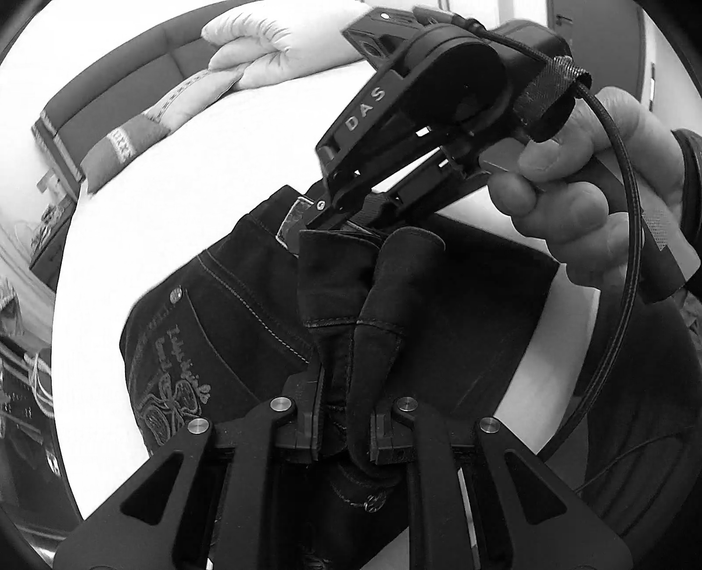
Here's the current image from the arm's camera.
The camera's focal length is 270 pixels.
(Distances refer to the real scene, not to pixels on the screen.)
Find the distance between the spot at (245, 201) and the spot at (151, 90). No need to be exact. I get 175 centimeters.
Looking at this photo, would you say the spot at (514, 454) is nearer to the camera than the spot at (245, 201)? Yep
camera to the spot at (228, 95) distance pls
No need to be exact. Approximately 95 centimeters.
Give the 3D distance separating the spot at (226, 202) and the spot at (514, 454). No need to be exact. About 42 centimeters apart.
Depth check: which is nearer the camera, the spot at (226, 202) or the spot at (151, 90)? Going with the spot at (226, 202).
